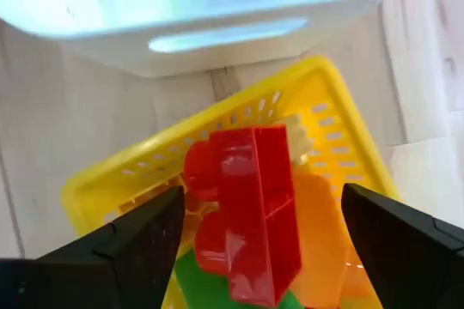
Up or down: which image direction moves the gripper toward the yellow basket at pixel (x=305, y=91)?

Up.

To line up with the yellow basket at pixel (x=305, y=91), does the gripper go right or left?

Right.

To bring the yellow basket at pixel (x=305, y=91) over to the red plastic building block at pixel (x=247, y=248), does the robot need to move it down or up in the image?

Down.

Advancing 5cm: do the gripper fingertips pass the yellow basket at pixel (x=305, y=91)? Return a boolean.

True

